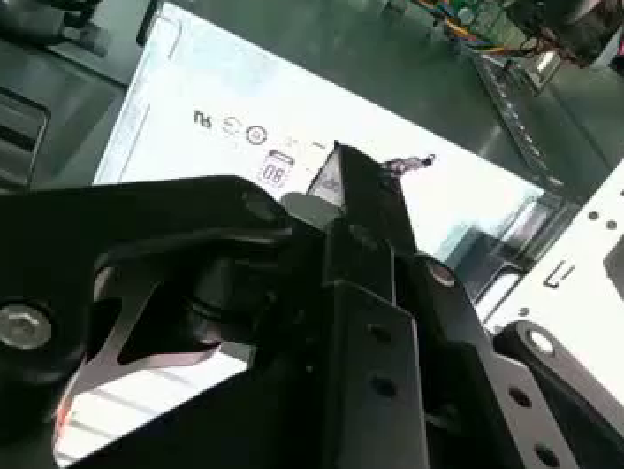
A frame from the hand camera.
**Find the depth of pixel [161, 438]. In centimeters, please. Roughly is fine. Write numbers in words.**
seven centimetres

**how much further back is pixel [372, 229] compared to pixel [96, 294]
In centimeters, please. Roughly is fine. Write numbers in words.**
four centimetres

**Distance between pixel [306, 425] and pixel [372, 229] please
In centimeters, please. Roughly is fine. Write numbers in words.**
five centimetres

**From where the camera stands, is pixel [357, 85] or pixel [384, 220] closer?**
pixel [384, 220]

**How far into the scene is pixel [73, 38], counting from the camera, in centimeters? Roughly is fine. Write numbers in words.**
thirty-five centimetres

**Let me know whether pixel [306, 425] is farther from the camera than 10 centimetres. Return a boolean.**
false

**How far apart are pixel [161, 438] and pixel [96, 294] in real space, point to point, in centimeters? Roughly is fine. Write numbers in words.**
two centimetres

